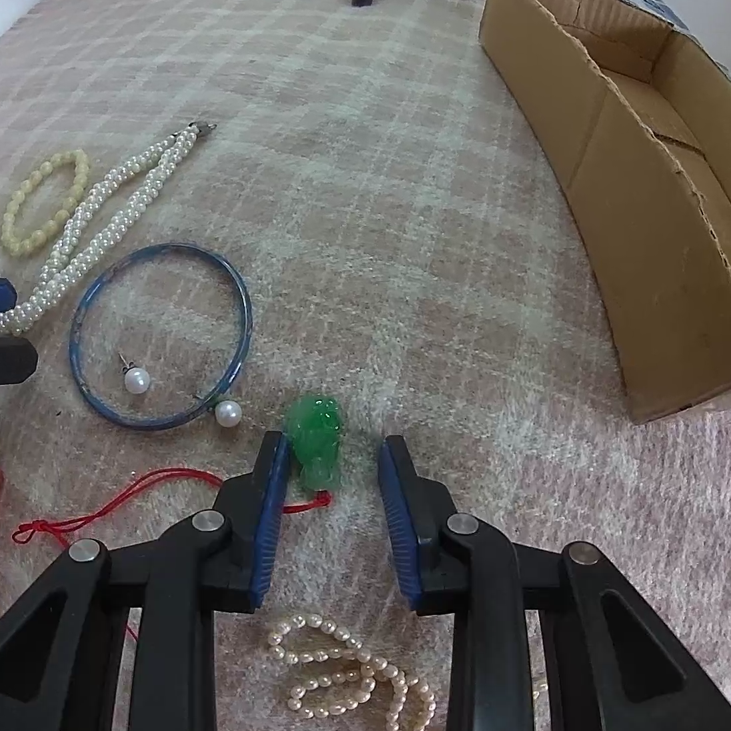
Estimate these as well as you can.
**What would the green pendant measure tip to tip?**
Roughly 2.9 cm

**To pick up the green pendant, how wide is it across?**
Roughly 1.5 cm

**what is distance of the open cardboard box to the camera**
Roughly 8.7 cm

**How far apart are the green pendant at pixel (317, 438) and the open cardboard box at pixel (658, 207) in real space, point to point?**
Roughly 12.3 cm

